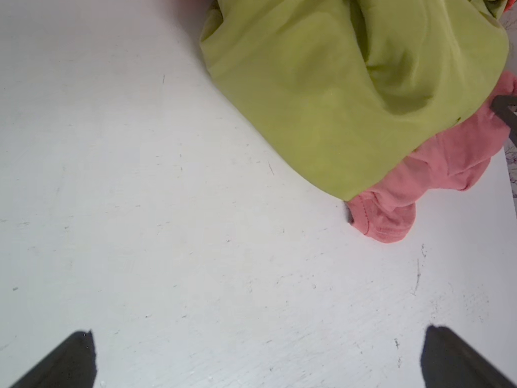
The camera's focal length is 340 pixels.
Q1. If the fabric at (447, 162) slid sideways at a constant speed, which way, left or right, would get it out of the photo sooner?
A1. Right

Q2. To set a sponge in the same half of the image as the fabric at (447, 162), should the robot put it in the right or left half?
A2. Right

